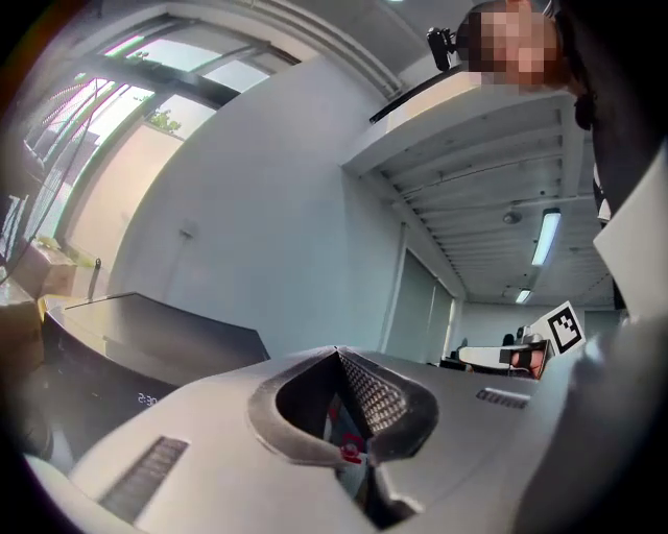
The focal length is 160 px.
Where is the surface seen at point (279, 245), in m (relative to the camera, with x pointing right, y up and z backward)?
(-0.383, 0.161, -1.047)

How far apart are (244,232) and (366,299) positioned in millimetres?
1236

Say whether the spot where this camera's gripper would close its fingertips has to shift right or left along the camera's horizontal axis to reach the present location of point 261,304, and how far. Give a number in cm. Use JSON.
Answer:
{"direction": "left", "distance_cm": 48.6}

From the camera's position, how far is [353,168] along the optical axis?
1393mm

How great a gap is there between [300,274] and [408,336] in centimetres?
225.9

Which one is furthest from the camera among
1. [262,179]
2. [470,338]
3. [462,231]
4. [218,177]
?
[470,338]

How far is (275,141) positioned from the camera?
100.7 cm

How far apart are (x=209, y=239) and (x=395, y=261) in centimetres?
186.9

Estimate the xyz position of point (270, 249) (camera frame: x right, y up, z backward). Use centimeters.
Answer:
(-42.9, 12.8, -101.1)

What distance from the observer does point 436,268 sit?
2951 millimetres

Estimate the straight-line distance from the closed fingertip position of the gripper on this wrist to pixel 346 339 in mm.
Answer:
1405

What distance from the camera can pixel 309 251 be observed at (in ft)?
3.892

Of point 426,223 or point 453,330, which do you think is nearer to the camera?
point 426,223

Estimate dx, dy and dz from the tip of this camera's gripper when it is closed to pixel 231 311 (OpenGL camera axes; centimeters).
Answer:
(-64.3, -20.9, -73.7)

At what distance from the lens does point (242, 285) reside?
0.896 metres

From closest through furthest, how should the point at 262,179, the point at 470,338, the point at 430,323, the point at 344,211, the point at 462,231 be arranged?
the point at 262,179, the point at 344,211, the point at 462,231, the point at 430,323, the point at 470,338

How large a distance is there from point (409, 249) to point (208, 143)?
282.1 cm

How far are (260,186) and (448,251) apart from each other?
3252 mm

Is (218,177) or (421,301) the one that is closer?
(218,177)

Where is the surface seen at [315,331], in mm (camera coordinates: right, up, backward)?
(-148, -497, -1192)

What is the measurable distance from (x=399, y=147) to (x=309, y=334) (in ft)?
5.464

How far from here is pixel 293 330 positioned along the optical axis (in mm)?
1085

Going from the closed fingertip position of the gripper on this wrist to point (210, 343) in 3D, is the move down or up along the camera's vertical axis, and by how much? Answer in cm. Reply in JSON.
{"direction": "down", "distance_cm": 18.0}

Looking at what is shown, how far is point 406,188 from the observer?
1737mm

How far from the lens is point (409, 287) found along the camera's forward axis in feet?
7.941

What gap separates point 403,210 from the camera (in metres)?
1.872

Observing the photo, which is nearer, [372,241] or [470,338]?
[372,241]
